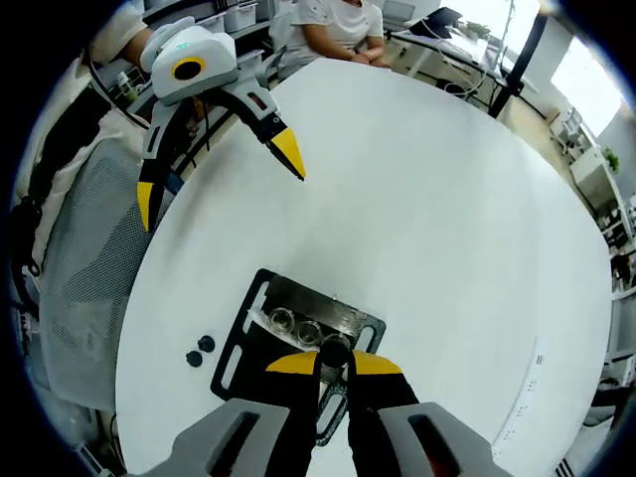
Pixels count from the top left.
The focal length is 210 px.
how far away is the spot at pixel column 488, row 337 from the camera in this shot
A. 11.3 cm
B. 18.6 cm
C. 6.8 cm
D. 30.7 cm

B.

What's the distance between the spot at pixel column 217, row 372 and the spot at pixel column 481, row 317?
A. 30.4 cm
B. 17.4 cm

A.

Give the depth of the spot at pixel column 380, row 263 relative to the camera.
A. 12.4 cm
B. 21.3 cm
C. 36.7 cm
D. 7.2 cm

B.

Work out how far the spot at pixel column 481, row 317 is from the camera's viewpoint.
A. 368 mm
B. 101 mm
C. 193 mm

C.

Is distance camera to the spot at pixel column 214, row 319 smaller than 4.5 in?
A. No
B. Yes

A.

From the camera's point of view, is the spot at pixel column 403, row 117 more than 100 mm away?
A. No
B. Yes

B.

